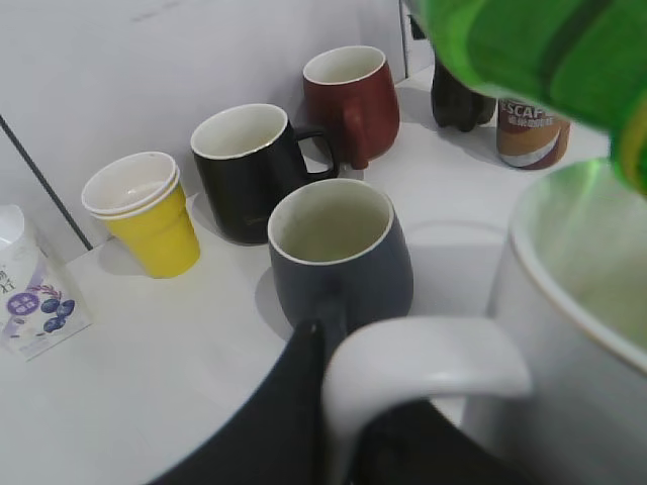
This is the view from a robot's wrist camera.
Query: quick check: the red mug at (354, 101) or the yellow paper cup closer to cam? Tell me briefly.
Result: Looks like the yellow paper cup.
Query: What's the minimum gripper opening that fits around the red mug at (354, 101)? Measure in cm. Tell me briefly.
Result: 8.6 cm wide.
Query: Between the black mug at (248, 167) and the yellow paper cup at (145, 211), how far is it? Measure in cm. Tell me briefly.
Result: Just about 8.1 cm.
